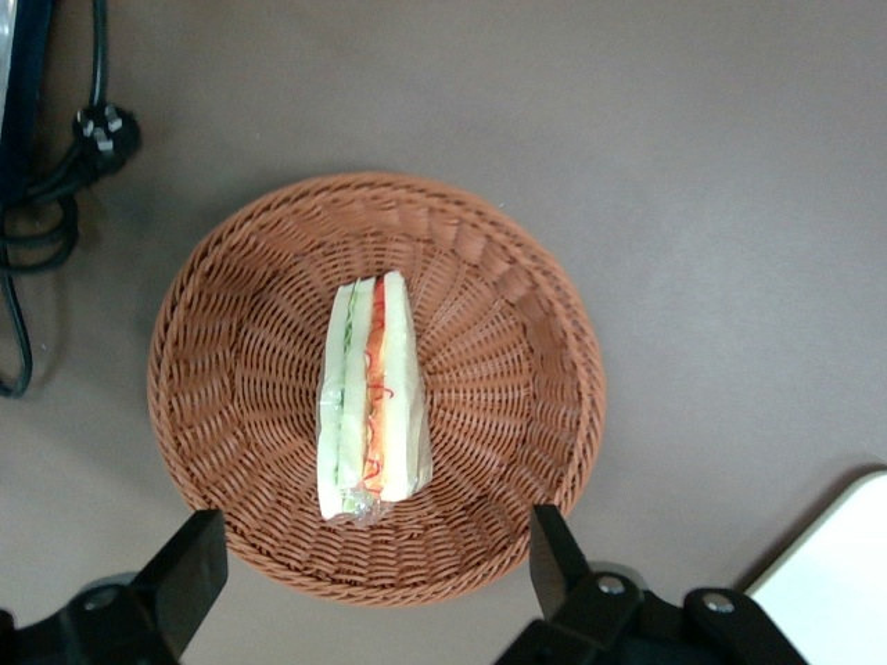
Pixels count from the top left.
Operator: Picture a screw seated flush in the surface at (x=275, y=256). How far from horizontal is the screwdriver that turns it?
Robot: 31 deg.
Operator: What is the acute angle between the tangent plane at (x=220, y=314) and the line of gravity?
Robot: 30 deg.
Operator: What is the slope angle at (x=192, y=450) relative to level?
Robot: 56 deg.
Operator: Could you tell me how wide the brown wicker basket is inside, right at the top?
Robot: 27 centimetres.
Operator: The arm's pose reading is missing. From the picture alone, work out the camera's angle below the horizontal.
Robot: 77 deg.
